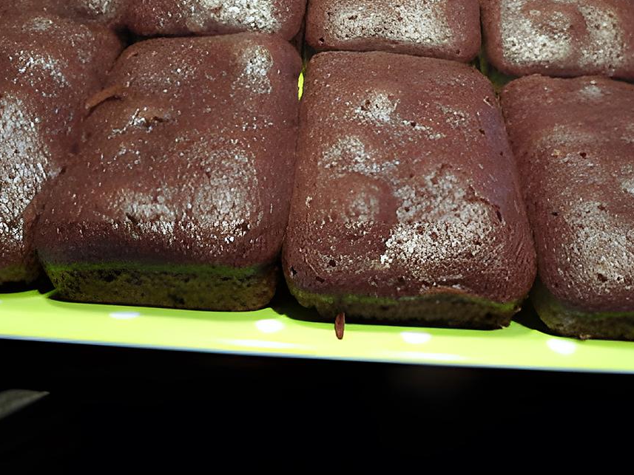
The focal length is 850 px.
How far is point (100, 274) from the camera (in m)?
0.23
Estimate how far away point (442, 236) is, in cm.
22.6
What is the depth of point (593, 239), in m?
0.23
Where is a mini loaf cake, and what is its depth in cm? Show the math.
Position in the image: (405, 196)
Endpoints: (356, 52), (450, 323)
Size in pixels = sqrt((450 - 356)^2 + (323 - 52)^2) = 287 px
True size: about 7.8 cm
Depth = focal length * true size / size in pixels = 850 * 7.8 / 287 = 23.1 cm
